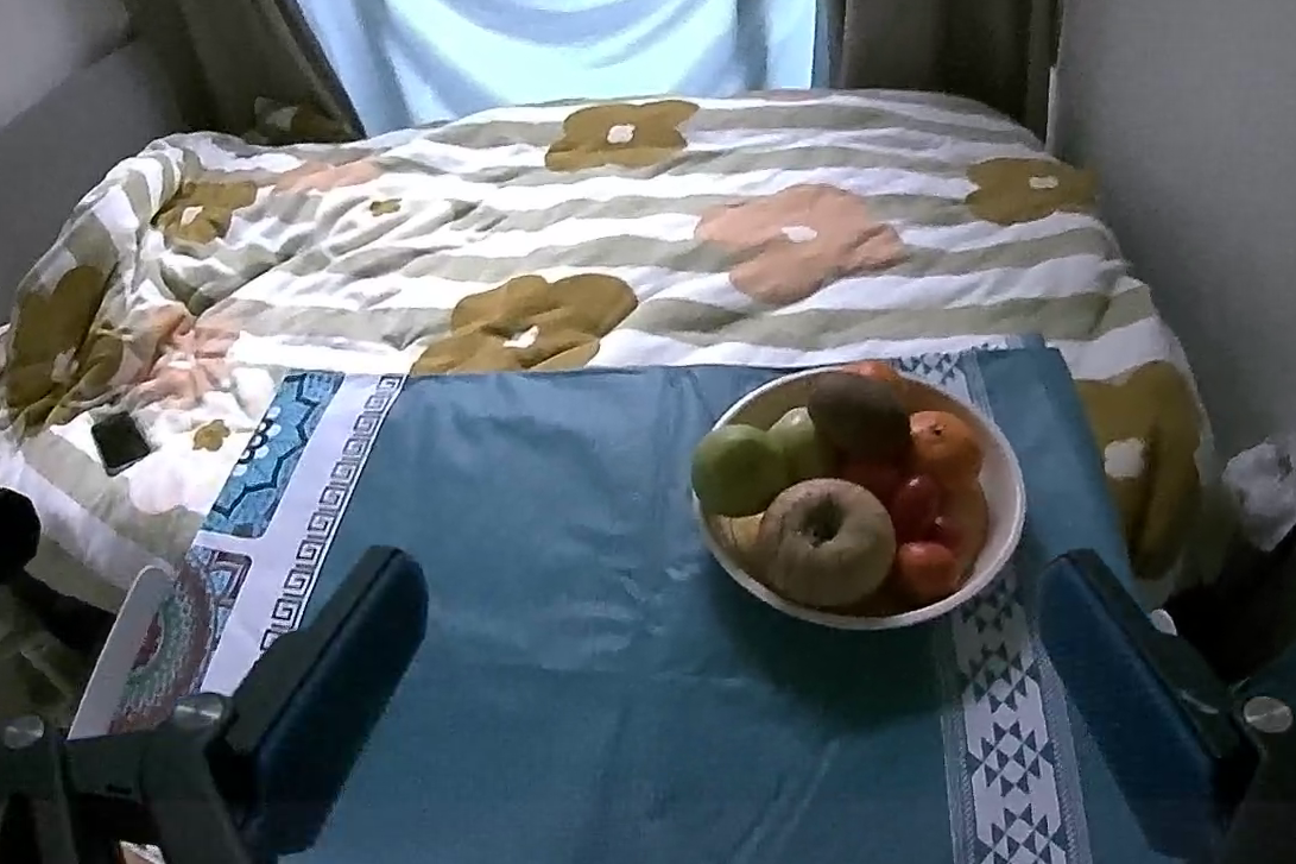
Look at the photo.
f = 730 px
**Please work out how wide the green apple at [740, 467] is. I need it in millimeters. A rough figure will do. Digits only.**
53

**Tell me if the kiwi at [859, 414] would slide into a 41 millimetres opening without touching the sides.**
No.

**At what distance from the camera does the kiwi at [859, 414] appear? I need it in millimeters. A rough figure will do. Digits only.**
401

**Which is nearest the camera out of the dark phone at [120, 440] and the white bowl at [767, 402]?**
white bowl

